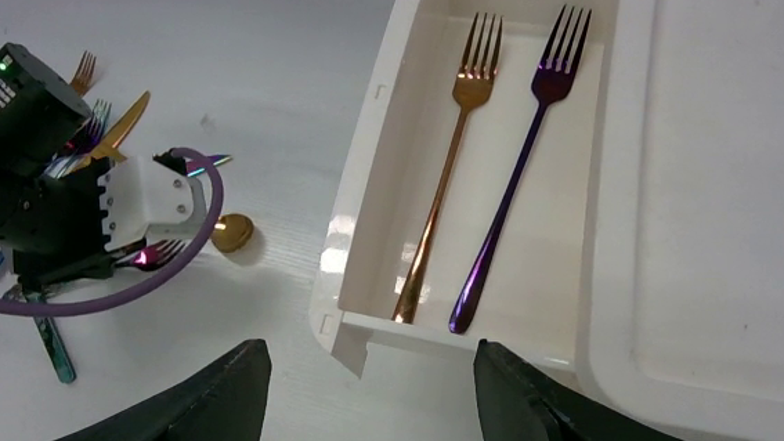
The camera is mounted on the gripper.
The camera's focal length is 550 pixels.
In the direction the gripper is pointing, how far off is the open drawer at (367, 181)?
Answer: Roughly 4.9 in.
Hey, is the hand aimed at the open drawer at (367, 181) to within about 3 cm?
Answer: no
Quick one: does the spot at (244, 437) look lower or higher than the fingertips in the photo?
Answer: Lower.
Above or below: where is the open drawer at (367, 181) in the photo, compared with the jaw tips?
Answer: Above.
